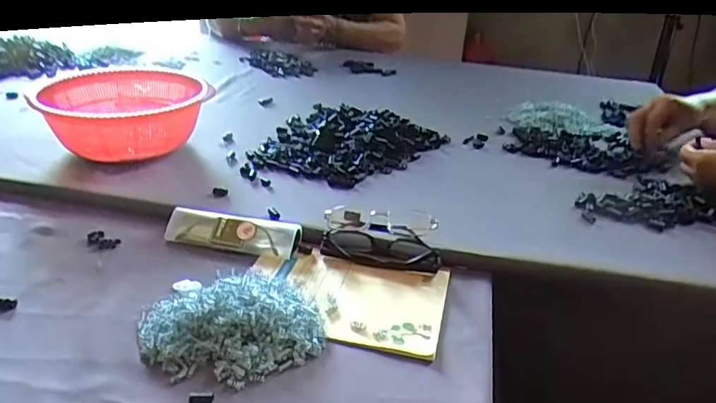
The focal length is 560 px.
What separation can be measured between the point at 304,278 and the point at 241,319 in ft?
0.385

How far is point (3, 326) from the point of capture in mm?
523

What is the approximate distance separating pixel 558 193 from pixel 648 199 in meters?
0.125

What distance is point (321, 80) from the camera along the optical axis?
129.5 centimetres

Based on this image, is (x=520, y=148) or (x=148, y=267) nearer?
(x=148, y=267)

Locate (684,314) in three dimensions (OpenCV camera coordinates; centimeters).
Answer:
(34.8, 12.0, 59.9)

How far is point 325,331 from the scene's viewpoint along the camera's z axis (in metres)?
0.531

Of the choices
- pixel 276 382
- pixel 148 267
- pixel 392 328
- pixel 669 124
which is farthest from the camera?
pixel 669 124

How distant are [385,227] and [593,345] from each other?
273 mm

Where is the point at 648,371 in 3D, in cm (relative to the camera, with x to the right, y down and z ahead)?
(33.2, 19.4, 64.2)

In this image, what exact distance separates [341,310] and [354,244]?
0.097 metres

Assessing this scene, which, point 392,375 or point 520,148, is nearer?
point 392,375

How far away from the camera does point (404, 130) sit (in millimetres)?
905

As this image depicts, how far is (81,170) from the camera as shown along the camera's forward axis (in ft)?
2.577

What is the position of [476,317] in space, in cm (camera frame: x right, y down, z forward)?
(11.8, 11.5, 55.8)

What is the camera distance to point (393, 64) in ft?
4.857

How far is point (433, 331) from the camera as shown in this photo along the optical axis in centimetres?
53.4

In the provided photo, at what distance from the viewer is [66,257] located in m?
0.622

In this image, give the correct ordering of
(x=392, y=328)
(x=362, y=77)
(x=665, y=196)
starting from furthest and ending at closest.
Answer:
(x=362, y=77) > (x=665, y=196) > (x=392, y=328)

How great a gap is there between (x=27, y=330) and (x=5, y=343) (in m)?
0.022

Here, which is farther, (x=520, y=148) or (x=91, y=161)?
(x=520, y=148)

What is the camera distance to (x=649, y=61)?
2.519 meters

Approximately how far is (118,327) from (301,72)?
2.860 feet
